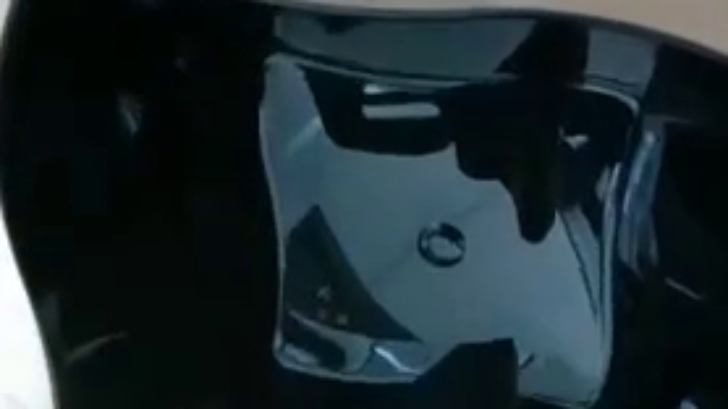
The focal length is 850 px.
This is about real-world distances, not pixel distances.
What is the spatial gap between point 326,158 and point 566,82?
0.032m

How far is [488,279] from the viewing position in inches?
4.23

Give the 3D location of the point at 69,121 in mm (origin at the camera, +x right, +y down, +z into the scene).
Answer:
(-36, -11, 118)

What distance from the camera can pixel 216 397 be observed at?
0.122 m

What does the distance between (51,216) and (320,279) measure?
3.5 centimetres

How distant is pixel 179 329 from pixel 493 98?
5.3 centimetres

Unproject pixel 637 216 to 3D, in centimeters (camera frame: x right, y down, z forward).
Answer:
(3.3, 0.1, 9.9)

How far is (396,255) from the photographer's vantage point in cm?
11.2

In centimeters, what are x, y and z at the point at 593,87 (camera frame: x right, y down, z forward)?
(2.7, -1.4, 9.8)

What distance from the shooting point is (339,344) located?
11.8cm

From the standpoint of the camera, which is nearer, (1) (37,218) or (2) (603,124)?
(2) (603,124)

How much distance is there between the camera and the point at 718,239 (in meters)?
0.096

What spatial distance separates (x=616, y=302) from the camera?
102 mm

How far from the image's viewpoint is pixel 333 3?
0.117m

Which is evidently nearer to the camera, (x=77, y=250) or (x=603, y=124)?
(x=603, y=124)

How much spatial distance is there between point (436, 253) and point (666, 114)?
3.4cm

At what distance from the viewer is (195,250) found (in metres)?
0.119

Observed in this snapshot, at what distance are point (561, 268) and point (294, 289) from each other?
3.6cm

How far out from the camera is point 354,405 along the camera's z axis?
11.9 cm

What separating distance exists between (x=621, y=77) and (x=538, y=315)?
0.103ft

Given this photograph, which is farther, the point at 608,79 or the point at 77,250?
the point at 77,250
